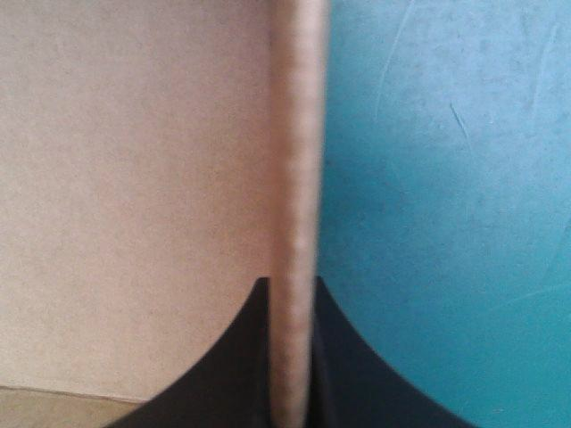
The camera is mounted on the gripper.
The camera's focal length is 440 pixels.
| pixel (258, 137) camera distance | 149 millimetres |
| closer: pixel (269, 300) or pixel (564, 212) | pixel (269, 300) |
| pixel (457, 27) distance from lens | 134 millimetres |
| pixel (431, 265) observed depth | 159 millimetres |
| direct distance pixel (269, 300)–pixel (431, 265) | 80 millimetres |
